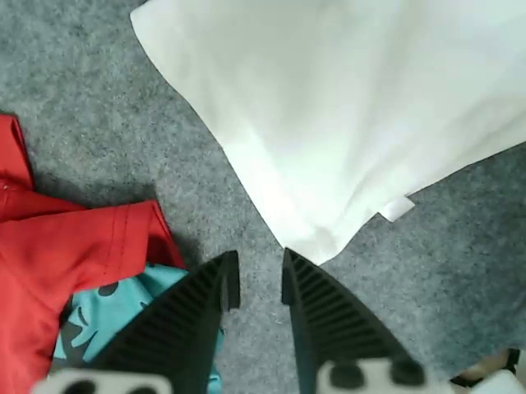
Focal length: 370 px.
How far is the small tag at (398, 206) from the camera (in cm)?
19.1
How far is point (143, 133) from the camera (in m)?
0.18
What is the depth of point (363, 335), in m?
0.09
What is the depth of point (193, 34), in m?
0.16
